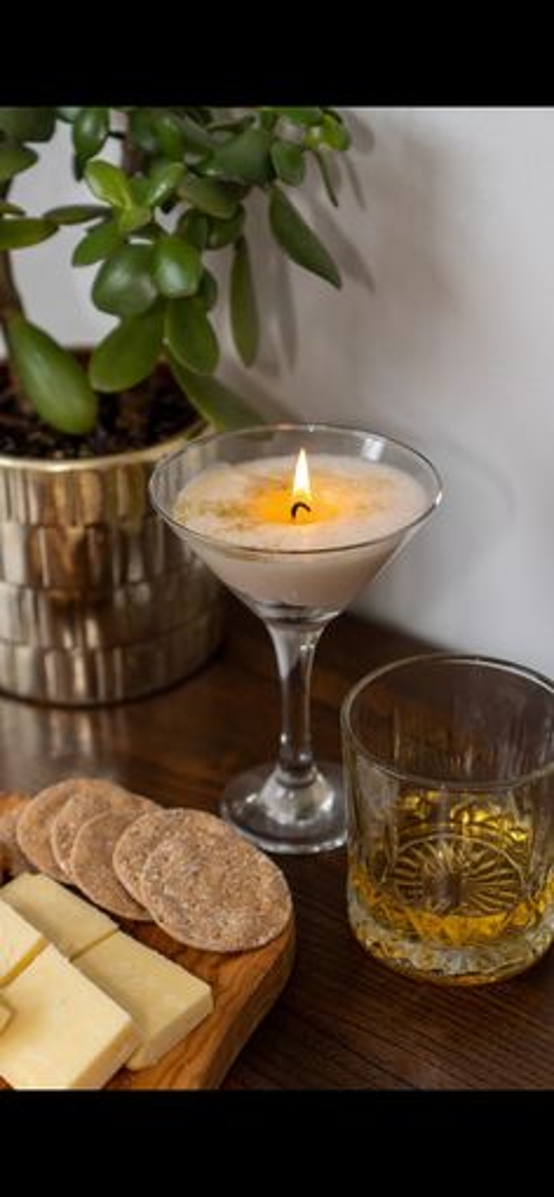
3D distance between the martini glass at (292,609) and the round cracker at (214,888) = 10.5 centimeters.
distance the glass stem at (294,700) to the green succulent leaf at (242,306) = 15.7 centimeters.
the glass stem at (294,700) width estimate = 1.0 centimeters.
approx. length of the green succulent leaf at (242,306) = 5.0 centimeters.
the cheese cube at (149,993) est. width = 4.1 centimeters.
